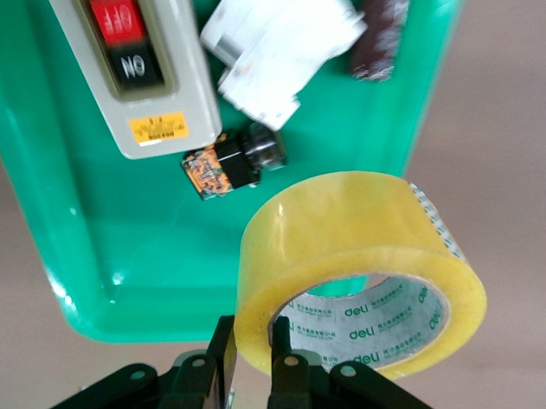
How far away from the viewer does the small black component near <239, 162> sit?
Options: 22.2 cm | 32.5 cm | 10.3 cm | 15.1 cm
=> 22.2 cm
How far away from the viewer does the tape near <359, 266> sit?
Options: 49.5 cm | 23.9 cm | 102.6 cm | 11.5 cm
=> 11.5 cm
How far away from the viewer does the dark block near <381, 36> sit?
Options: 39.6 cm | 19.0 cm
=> 19.0 cm
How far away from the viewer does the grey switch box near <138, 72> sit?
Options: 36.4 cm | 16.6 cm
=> 16.6 cm
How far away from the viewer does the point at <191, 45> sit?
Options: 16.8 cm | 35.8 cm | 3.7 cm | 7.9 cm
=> 16.8 cm
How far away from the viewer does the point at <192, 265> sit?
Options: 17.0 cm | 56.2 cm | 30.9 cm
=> 30.9 cm
